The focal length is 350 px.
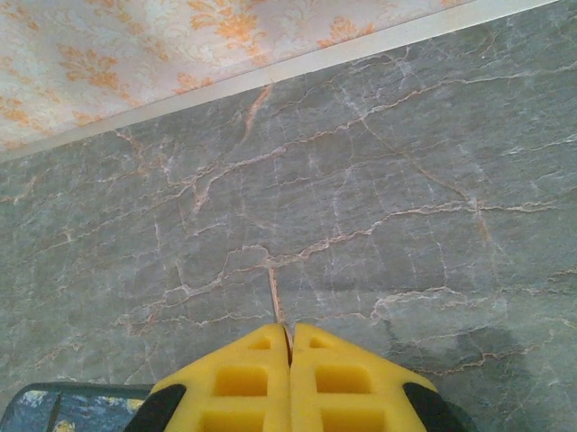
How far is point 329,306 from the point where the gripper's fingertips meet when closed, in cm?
8.5

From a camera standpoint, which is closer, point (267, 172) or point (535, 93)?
point (535, 93)

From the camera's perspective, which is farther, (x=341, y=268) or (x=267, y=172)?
(x=267, y=172)

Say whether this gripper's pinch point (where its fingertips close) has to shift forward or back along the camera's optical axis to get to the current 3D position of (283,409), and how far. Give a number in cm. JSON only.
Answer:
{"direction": "back", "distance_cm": 3.5}

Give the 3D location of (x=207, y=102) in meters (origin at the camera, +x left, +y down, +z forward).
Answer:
(0.066, -0.087, 0.275)

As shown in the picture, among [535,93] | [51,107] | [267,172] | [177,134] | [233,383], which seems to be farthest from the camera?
[51,107]

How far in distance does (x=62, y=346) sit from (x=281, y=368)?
0.252m

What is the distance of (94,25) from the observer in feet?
0.852

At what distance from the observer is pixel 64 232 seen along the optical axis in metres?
0.299

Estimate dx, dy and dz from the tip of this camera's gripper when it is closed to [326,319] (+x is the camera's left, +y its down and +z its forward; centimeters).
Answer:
(-1.7, 1.8, 8.1)

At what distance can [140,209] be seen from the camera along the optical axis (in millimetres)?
265

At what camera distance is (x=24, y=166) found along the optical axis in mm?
373

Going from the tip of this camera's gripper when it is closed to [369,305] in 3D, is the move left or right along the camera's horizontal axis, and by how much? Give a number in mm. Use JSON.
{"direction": "right", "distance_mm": 36}

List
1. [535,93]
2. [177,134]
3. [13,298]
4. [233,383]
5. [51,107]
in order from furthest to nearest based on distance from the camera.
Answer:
[51,107] → [13,298] → [177,134] → [535,93] → [233,383]

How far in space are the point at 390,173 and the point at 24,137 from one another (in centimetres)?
42.7

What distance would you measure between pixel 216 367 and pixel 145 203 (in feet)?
0.718

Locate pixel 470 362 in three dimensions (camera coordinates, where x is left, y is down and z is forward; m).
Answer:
(-0.072, 0.061, 0.142)

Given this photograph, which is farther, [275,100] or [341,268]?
[275,100]

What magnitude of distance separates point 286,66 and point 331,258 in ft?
0.490

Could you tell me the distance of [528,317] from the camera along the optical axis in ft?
0.455

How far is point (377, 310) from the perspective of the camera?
16.5 cm

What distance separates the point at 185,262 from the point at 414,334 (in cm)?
14.4

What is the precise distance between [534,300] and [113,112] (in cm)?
37.9

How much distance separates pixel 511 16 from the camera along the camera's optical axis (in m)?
0.187

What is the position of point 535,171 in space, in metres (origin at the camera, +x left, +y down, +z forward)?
(-0.109, -0.019, 0.156)

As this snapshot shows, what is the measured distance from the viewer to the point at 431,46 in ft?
0.664

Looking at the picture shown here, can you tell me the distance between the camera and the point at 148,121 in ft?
0.984
